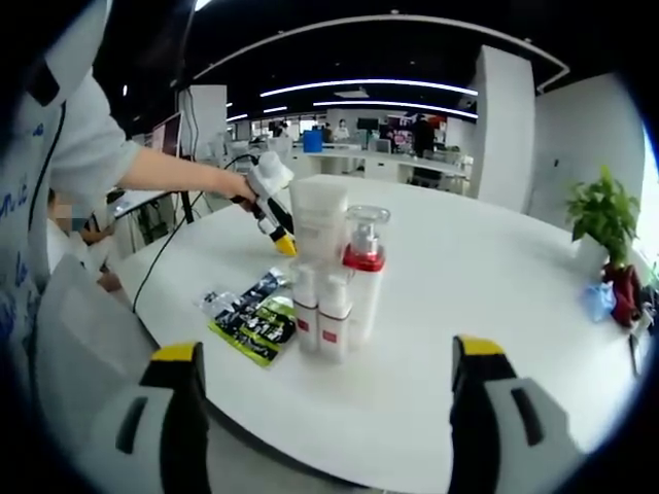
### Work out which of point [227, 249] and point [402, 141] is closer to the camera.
Point [227, 249] is nearer the lens.

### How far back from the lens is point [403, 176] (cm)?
Roughly 253.4 cm.

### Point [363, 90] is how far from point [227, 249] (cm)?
Best guess: 567.3 cm.

